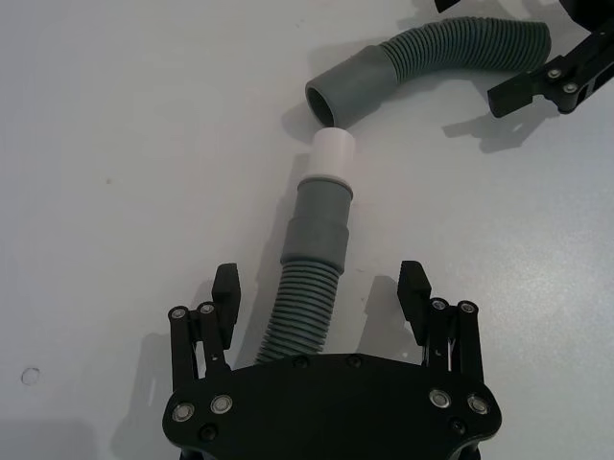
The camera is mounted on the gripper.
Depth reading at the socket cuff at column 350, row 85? Depth: 179mm.
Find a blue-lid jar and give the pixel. I can't spot any blue-lid jar.
